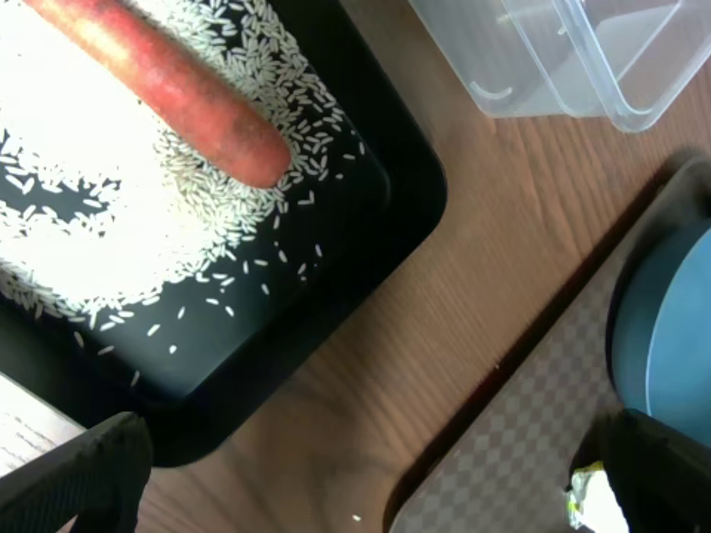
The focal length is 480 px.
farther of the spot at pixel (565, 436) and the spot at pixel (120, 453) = spot at pixel (565, 436)
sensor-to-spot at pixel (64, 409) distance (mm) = 175
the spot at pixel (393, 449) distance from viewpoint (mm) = 301
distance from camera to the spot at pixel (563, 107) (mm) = 224
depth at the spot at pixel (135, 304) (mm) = 219
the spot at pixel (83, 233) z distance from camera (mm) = 206
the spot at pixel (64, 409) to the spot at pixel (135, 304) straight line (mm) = 56
